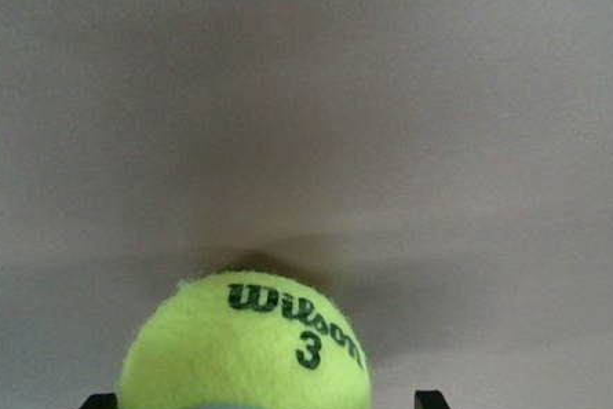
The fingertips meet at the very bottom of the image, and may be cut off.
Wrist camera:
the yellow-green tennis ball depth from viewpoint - 12.3 cm
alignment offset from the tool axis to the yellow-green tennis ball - 0.3 cm left and 2.3 cm up
